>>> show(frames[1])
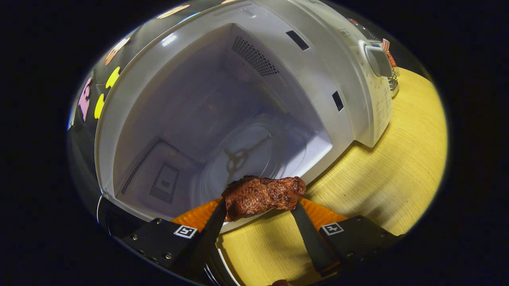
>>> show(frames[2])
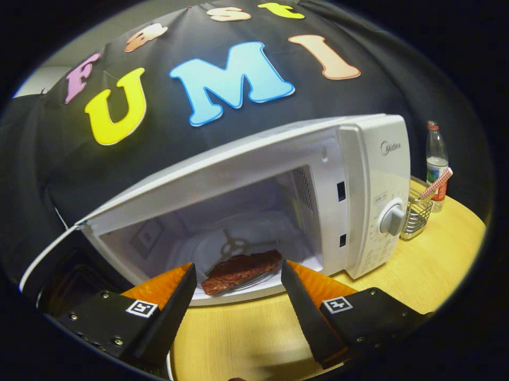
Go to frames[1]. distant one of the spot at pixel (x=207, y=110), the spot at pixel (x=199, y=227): spot at pixel (x=207, y=110)
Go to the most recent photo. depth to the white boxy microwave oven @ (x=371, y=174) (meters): 0.11
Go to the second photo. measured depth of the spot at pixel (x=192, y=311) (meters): 0.21
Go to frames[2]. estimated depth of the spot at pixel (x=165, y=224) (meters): 0.35
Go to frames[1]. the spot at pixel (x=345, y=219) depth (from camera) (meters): 0.07
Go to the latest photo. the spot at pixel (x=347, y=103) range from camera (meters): 0.43
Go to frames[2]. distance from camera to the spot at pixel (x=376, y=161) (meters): 0.10
